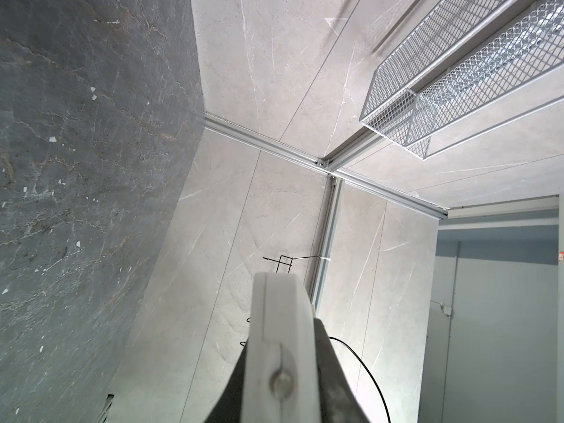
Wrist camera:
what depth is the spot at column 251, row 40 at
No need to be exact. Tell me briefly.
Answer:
About 42 cm from the camera.
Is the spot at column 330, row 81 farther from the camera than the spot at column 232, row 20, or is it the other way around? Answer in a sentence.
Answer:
The spot at column 330, row 81 is deeper.
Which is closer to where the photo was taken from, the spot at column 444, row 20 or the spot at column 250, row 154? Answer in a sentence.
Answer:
The spot at column 444, row 20 is closer.
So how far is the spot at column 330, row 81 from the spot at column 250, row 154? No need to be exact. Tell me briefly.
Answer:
About 39 cm apart.
